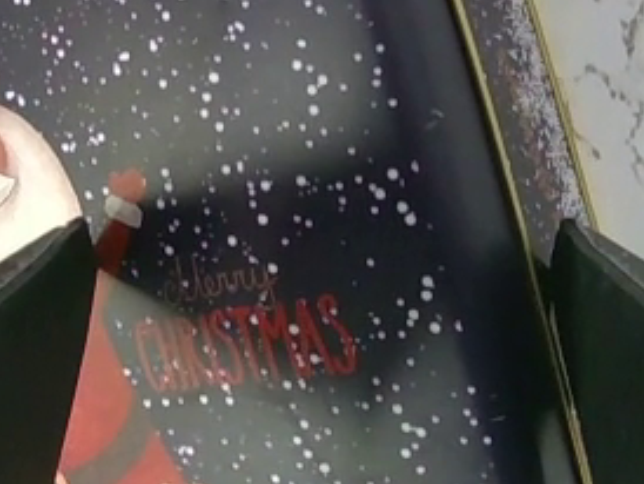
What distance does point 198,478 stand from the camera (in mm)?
157

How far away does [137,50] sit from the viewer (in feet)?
0.457

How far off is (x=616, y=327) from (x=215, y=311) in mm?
60

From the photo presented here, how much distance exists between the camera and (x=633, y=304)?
114 mm

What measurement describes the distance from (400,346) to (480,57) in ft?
0.140

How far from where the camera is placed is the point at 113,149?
14.7 cm

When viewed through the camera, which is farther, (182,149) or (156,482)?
(156,482)

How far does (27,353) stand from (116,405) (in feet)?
0.141

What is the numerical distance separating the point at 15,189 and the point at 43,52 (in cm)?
2.6

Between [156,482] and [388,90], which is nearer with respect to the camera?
[388,90]

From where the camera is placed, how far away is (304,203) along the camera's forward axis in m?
0.133

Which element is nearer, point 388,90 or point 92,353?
point 388,90

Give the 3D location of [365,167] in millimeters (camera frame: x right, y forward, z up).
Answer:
(6, 126, 10)

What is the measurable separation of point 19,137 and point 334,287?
0.205ft

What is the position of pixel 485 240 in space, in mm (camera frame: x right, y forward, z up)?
(22, 126, 0)

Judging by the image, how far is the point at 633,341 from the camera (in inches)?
4.47

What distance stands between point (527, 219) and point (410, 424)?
0.111ft

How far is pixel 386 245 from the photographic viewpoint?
128 millimetres

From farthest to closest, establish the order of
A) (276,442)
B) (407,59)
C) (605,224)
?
(605,224)
(276,442)
(407,59)

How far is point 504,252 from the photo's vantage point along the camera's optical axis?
0.128 m

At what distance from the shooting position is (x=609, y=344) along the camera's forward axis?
4.77 inches

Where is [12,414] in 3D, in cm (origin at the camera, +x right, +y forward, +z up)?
(-3.8, 11.6, -2.1)

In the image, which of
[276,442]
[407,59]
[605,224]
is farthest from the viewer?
[605,224]
